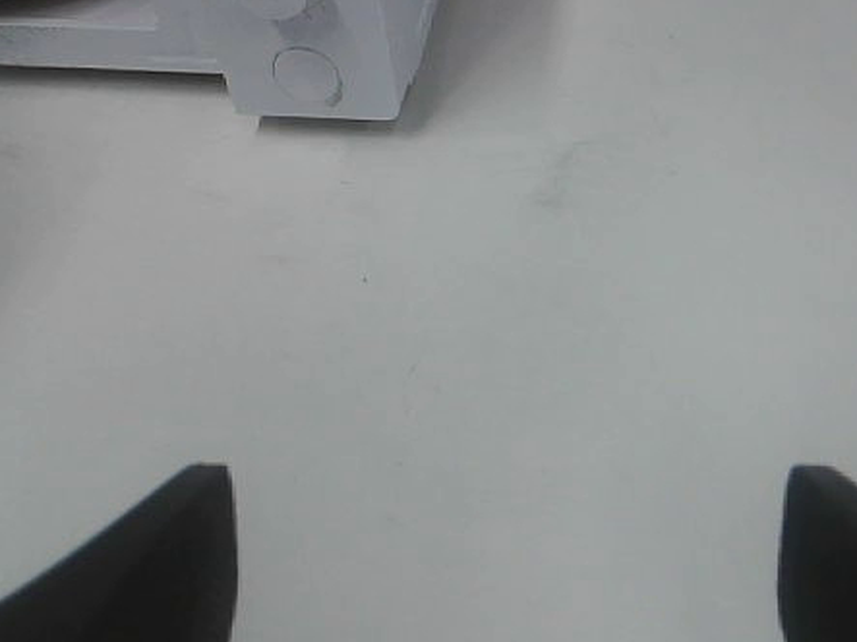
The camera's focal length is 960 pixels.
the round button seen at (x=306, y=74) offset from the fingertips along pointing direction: 41 centimetres
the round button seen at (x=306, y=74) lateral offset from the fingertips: 10 centimetres to the left
